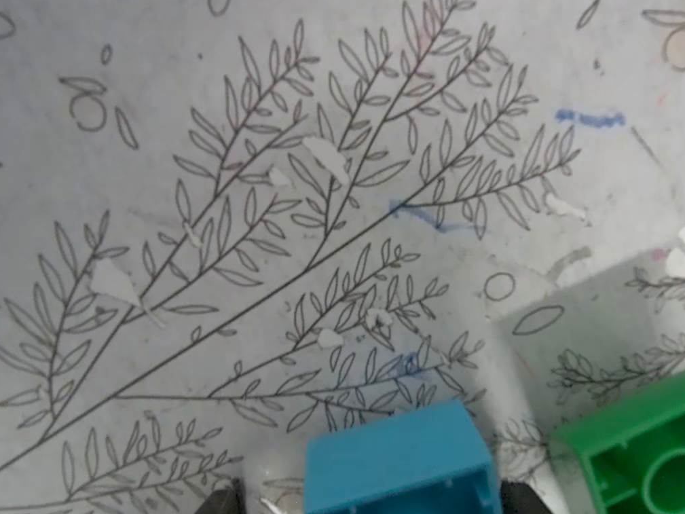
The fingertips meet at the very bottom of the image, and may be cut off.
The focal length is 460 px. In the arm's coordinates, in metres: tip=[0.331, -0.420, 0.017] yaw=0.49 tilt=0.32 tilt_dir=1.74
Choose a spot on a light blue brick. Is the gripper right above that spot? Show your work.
Light blue brick: at (404, 512)
Going straight down, the gripper lands at: (363, 504)
Offset right in the picture: about 0.006 m
Offset up in the picture: about 0.011 m
Picture right, in the arm's axes = (cos(yaw), sin(yaw)) = (cos(0.49), sin(0.49)) = (0.882, 0.471)
Picture up, in the arm's axes = (-sin(yaw), cos(yaw)) = (-0.471, 0.882)
Move = offset right * picture right + offset up * picture up = 0.006 * (0.882, 0.471) + 0.011 * (-0.471, 0.882) = (0.000, 0.013) m
Target = tip + move = (0.331, -0.420) + (0.000, 0.013) = (0.331, -0.407) m
Distance to move = sqrt(0.000^2 + 0.013^2) = 0.013 m
Lined up (within 0.02 m)? 0.013 < 0.02, so yes
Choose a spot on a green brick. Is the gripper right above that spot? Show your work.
Green brick: at (683, 490)
Going straight down, the gripper lands at: (363, 504)
Offset right in the picture: about 0.059 m
Offset up in the picture: about 0.008 m
Picture right, in the arm's axes = (cos(yaw), sin(yaw)) = (cos(0.49), sin(0.49)) = (0.882, 0.471)
Picture up, in the arm's axes = (-sin(yaw), cos(yaw)) = (-0.471, 0.882)
Move = offset right * picture right + offset up * picture up = 0.059 * (0.882, 0.471) + 0.008 * (-0.471, 0.882) = (0.048, 0.035) m
Target = tip + move = (0.331, -0.420) + (0.048, 0.035) = (0.379, -0.385) m
Distance to move = sqrt(0.048^2 + 0.035^2) = 0.059 m
Lined up (within 0.02 m)? 0.059 >= 0.02, so no
